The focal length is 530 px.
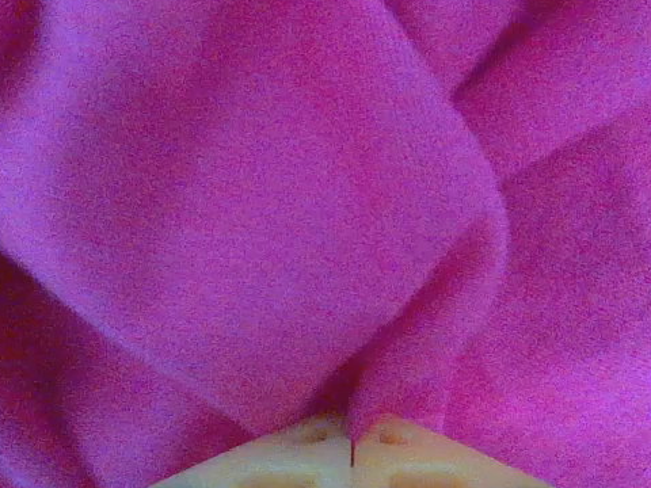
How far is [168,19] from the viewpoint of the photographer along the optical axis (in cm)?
7.2

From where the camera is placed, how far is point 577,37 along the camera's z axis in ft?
0.250

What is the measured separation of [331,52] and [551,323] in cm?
6.0

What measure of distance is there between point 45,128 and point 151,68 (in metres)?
0.017

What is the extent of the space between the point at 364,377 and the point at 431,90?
0.046 m

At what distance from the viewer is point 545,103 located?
0.259 feet

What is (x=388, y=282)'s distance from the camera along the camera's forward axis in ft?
0.266

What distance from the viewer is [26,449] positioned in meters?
0.095

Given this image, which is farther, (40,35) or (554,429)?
(554,429)

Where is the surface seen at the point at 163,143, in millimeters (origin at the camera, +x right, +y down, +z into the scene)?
(-24, -15, 78)

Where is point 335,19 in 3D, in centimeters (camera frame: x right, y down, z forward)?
(0.1, -3.1, 7.3)

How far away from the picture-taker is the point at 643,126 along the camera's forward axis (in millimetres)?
84

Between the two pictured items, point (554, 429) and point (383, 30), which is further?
point (554, 429)

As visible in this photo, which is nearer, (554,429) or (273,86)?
(273,86)

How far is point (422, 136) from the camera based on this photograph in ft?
0.247

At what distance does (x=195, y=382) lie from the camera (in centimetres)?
8.7

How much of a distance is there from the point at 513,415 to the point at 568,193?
43 mm

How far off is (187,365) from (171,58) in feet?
0.151

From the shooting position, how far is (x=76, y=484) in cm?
9.9

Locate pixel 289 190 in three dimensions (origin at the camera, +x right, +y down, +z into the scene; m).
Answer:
(-0.005, -0.008, 0.079)
